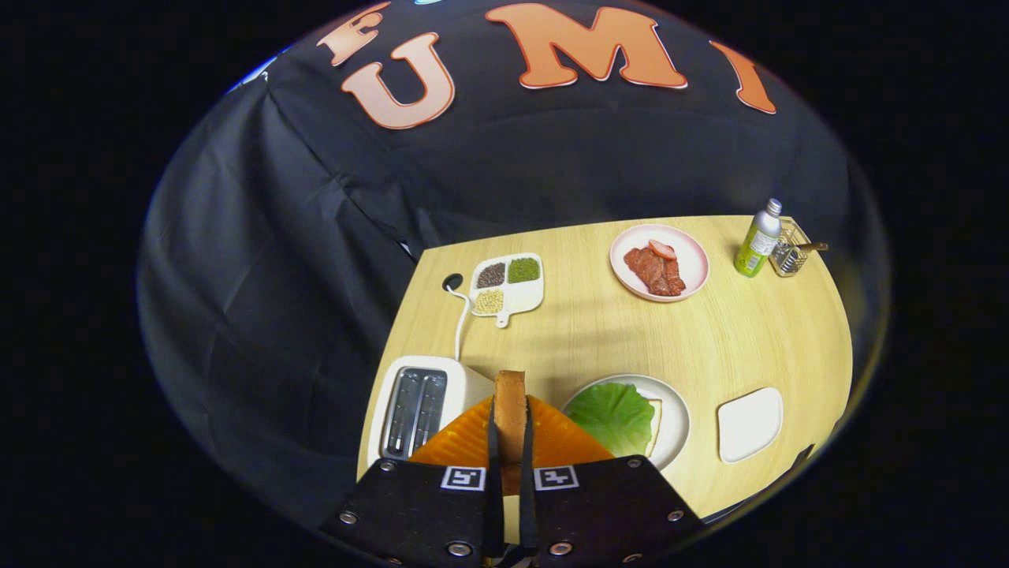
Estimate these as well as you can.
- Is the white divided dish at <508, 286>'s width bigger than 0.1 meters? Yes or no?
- Yes.
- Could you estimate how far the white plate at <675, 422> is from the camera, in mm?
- Around 264 millimeters.
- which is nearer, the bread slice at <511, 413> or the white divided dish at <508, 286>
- The bread slice.
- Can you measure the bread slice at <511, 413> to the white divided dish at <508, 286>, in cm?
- Around 43 centimeters.
